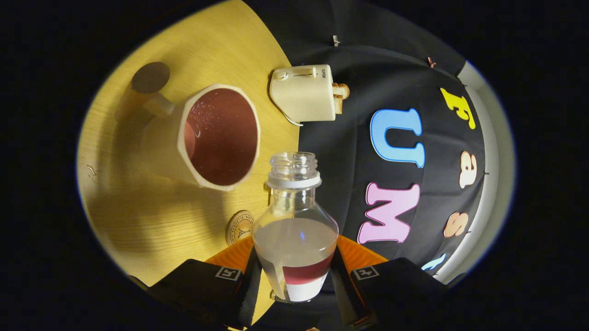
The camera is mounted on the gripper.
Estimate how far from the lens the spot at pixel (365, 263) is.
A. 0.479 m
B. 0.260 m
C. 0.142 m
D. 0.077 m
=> D
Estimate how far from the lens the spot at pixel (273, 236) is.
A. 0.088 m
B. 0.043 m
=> A
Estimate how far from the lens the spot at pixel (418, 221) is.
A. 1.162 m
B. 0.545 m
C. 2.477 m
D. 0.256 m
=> B
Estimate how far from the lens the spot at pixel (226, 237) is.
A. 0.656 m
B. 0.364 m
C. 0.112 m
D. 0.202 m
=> D
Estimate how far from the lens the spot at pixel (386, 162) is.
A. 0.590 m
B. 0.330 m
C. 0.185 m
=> A
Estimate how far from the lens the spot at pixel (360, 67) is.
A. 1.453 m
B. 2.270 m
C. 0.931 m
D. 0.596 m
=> D
